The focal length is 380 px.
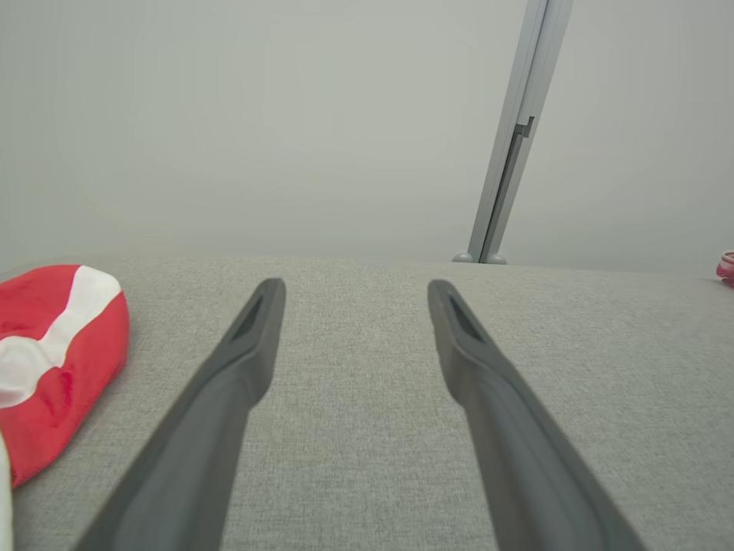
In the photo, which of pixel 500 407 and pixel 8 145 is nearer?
pixel 500 407

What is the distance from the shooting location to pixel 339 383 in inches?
9.70

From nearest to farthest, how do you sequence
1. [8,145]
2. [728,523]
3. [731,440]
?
[728,523] → [731,440] → [8,145]

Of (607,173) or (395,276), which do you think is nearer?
(395,276)

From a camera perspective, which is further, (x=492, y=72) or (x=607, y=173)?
(x=607, y=173)

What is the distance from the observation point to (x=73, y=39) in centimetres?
53.1

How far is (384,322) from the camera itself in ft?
1.008

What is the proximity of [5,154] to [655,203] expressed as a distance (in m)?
1.177

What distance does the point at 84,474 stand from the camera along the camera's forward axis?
0.184 metres

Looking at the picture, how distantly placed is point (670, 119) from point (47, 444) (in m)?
0.884

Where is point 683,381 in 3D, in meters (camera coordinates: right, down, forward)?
(0.234, 0.079, 0.270)

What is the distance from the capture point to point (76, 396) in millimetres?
205

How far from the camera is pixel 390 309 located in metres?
0.325

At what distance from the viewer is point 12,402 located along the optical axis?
19.6 cm

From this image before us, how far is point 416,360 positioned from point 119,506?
22.9 cm

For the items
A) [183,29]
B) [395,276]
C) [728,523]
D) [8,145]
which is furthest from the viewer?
[8,145]

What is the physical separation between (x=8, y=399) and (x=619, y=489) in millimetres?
333

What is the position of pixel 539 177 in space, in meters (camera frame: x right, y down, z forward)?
(0.310, -0.176, 0.665)

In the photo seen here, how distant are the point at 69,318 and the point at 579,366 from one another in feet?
1.188

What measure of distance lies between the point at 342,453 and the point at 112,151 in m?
0.662

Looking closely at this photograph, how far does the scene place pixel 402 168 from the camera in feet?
2.123

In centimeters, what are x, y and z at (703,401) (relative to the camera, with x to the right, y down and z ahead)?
(23.7, 8.9, 25.5)

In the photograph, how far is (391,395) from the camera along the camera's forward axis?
0.788 ft
